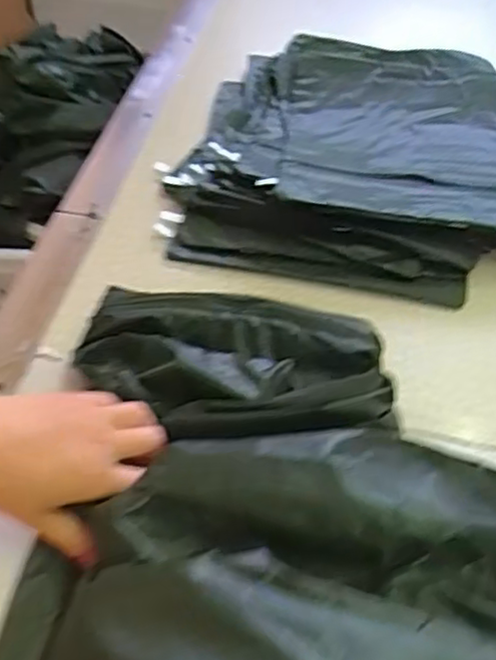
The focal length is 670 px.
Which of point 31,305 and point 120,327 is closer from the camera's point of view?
point 120,327

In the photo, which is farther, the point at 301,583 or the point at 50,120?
the point at 50,120

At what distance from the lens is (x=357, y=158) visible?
0.690 meters

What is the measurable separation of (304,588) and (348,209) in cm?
36.4

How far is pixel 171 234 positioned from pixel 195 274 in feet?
0.175

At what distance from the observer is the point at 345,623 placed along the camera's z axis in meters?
0.329

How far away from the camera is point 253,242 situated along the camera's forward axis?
0.625 meters

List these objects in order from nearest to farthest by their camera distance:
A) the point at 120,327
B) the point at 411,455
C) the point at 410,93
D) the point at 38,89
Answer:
the point at 411,455 → the point at 120,327 → the point at 410,93 → the point at 38,89

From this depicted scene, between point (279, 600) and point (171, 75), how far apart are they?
669mm

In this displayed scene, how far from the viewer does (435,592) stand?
37.1cm

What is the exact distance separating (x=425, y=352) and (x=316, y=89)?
0.369 meters

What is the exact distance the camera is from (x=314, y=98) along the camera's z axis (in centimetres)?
76.4

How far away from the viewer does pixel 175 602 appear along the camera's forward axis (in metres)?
0.331

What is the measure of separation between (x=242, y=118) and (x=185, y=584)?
54.5 cm

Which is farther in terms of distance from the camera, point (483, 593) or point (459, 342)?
point (459, 342)

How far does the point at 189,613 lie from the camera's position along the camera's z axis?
0.327 meters

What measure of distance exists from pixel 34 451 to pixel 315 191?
1.140 feet

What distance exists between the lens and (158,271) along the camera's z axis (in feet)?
1.972

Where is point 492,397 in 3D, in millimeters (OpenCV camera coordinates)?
(194, 53, 535)

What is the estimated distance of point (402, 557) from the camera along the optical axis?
0.379 m

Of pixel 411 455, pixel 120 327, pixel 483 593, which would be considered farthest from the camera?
pixel 120 327

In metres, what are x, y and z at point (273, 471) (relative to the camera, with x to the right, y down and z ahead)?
(0.014, 0.079, 0.380)

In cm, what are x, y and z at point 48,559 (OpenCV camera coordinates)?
(-12.1, 14.0, 41.1)
